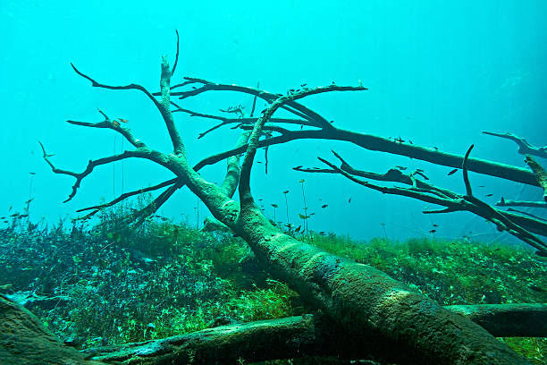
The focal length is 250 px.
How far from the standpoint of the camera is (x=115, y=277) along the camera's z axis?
5.50 metres

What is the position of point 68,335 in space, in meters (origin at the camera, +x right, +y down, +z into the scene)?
(-3.12, 2.32, 3.75)

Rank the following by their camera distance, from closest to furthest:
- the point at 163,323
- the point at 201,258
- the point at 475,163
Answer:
the point at 163,323, the point at 475,163, the point at 201,258

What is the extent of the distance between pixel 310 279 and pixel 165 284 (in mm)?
3997

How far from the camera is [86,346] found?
10.3 feet

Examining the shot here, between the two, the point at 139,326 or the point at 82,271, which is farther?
the point at 82,271

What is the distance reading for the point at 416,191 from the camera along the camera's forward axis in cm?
350

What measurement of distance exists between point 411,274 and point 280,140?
463 cm

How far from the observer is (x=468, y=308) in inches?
90.7

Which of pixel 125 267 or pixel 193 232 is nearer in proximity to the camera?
pixel 125 267

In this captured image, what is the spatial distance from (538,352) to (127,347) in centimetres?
468

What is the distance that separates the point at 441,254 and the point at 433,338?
338 inches

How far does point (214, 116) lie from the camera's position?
7.44 meters

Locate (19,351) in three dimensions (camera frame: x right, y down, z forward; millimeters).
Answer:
(-1284, 851, 1247)

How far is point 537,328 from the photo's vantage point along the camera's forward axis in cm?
227

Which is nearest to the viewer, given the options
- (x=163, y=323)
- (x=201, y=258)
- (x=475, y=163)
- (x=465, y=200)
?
(x=465, y=200)

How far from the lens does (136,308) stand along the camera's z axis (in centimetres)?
439

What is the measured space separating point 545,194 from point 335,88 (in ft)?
10.7

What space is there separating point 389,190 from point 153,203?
595cm

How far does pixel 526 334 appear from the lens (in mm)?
2332

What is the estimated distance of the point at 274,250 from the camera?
3285 mm

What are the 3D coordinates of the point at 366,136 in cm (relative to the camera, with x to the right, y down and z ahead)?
(224, -110, 593)

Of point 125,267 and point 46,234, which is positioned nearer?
point 125,267
